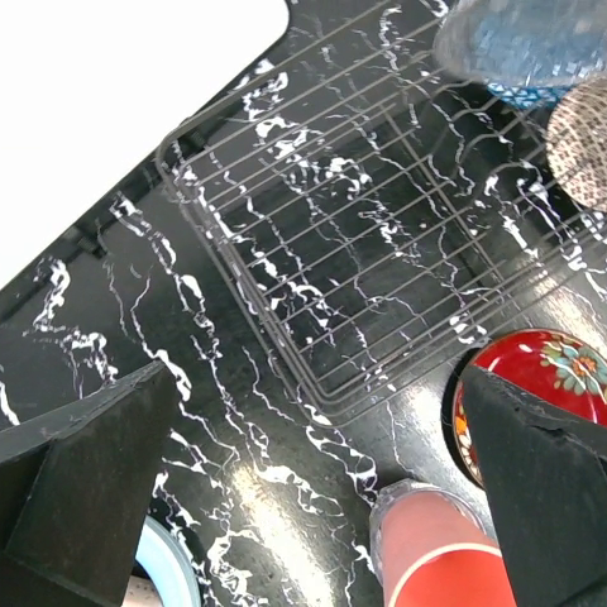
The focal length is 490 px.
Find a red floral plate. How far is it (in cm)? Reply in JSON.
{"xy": [548, 363], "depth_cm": 44.7}
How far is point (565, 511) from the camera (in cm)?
8.7
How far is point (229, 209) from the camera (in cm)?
47.5
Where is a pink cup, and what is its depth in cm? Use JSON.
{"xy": [419, 519], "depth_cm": 31.6}
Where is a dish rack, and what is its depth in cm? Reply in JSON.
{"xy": [382, 218], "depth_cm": 47.5}
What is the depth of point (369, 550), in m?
0.425
